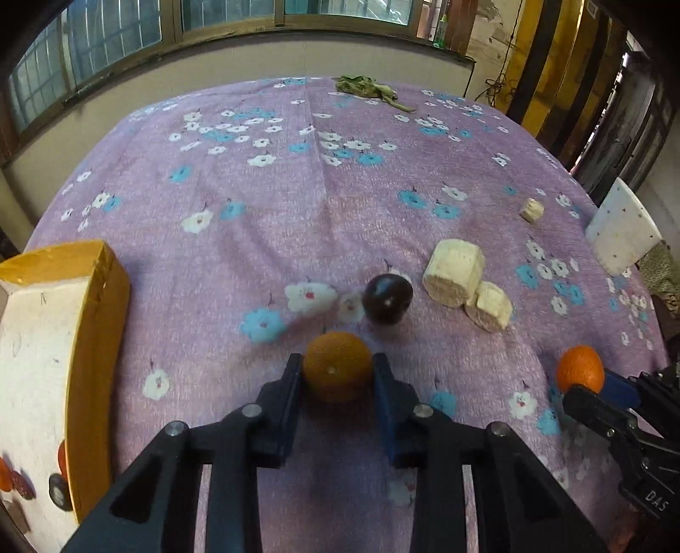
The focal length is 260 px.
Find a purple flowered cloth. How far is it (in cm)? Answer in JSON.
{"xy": [298, 204], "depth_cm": 18.2}
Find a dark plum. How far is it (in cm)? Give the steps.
Position in the image: (387, 299)
Edges: (374, 323), (398, 274)
Size in pixels = sqrt((398 - 374)**2 + (323 - 274)**2) = 55 px
Real size ~ 2.8 cm
Depth = focal length * real size / size in pixels = 260 * 2.8 / 55 = 13.2 cm
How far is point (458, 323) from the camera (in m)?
0.144
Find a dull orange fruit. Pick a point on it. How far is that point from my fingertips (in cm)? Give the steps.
Where the fingertips would meet: pixel (335, 361), depth ~ 13.1 cm
Dull orange fruit: pixel (338, 366), depth ~ 10.2 cm
Forward = object depth - fingertip depth = 10.2 - 13.1 = -2.9 cm
Right of the fingertips ~ 0.1 cm
Down from the fingertips ~ -0.5 cm
Total distance = sqrt(forward**2 + right**2 + down**2) = sqrt((-2.9)**2 + 0.1**2 + (-0.5)**2) = 2.9 cm
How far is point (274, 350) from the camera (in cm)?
12.9
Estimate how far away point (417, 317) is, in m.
0.145
